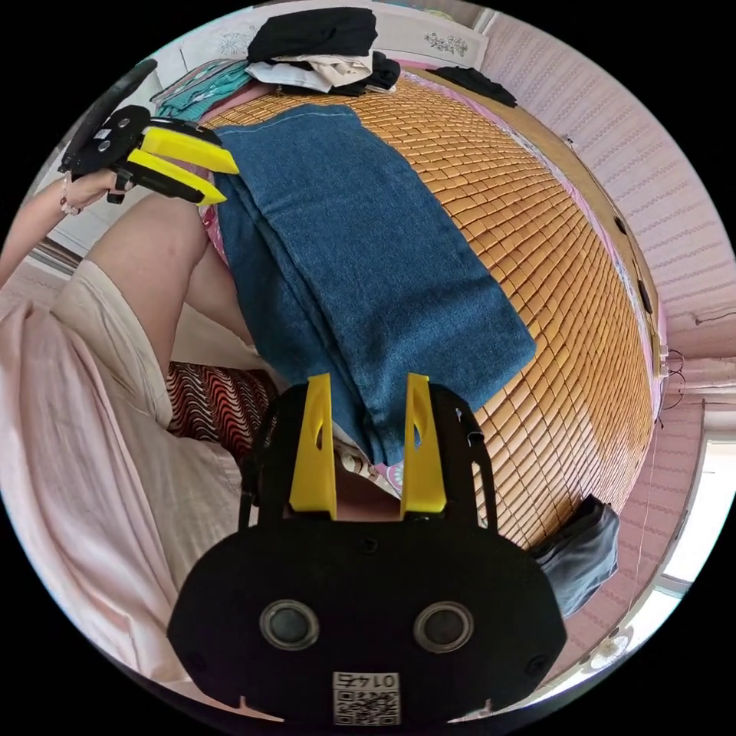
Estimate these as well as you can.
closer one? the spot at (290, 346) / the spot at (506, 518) the spot at (290, 346)
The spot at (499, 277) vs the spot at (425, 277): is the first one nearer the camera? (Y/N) N
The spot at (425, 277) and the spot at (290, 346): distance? around 0.166 m
